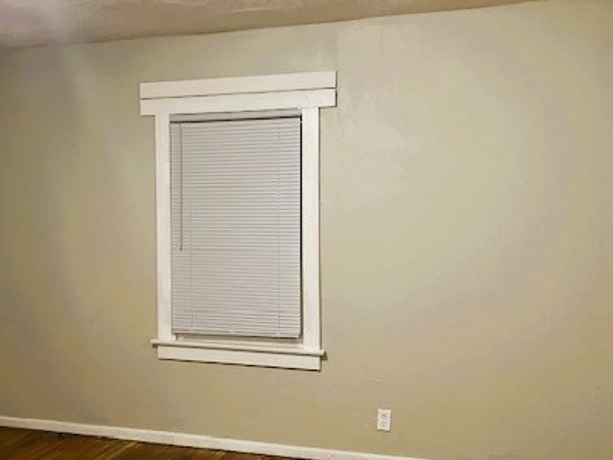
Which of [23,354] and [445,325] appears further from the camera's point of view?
[23,354]

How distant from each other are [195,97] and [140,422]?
81.8 inches

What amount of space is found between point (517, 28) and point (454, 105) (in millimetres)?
487

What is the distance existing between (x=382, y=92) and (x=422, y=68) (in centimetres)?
25

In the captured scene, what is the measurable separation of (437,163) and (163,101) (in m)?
1.68

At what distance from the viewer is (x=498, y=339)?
3920 millimetres

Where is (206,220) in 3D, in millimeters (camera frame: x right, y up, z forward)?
(-611, 60, 4340)

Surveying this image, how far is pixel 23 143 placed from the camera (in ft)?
15.3

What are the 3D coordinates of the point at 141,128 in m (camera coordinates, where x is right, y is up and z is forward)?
(-1.03, 0.64, 4.44)

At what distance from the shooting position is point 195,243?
4.37 meters

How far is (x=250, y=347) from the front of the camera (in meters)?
4.29

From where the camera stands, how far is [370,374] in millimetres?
4118

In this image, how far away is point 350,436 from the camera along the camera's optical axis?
4.16 meters

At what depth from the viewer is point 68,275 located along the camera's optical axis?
4.61 m

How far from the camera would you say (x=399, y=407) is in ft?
13.4

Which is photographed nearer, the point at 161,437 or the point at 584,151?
the point at 584,151

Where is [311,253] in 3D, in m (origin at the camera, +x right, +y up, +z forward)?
(0.03, -0.14, 4.16)

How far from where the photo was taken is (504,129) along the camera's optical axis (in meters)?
3.88

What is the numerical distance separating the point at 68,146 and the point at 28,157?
31 centimetres

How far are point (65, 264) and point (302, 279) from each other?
5.32 feet
